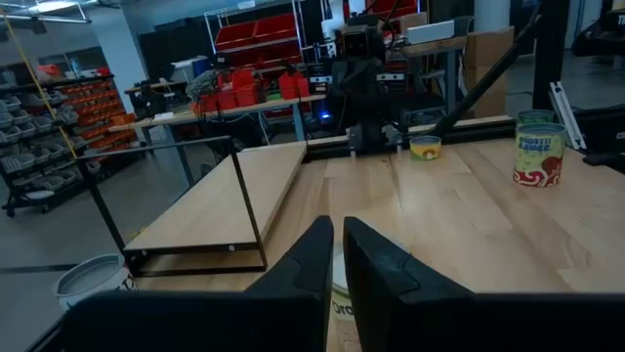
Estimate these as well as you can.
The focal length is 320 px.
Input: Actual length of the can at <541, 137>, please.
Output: 9.8 centimeters
